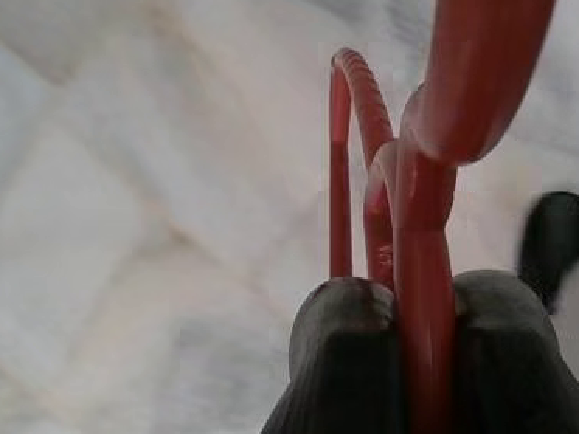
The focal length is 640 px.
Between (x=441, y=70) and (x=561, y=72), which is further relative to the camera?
(x=561, y=72)

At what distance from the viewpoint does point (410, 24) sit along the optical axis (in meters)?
0.612

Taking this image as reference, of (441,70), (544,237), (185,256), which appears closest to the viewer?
(441,70)

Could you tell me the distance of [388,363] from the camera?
0.067 meters

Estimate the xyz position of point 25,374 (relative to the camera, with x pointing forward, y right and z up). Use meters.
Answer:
(0.738, -0.293, -0.178)

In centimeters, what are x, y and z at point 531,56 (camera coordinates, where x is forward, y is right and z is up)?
(6.3, 2.5, 1.7)

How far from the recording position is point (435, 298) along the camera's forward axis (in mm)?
73

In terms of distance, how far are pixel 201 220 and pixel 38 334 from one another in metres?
0.232

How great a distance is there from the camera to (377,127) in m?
0.113

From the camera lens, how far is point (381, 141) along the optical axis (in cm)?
10.9

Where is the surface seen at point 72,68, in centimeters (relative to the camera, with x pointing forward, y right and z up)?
(69.2, -21.9, 15.0)

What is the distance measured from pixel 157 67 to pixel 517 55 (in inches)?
25.22

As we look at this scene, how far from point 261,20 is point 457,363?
2.004ft

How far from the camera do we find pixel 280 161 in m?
0.652

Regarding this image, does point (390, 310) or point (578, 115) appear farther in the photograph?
point (578, 115)

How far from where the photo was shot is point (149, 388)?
707 millimetres

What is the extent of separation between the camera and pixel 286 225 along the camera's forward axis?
656 millimetres

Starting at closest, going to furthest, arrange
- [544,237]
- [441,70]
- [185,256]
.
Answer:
[441,70] < [544,237] < [185,256]

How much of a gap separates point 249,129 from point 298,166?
0.063 metres

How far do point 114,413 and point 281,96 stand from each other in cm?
39.4

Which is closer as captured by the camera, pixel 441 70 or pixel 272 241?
pixel 441 70

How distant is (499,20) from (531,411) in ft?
0.128

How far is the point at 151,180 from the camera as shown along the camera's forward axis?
2.244 ft
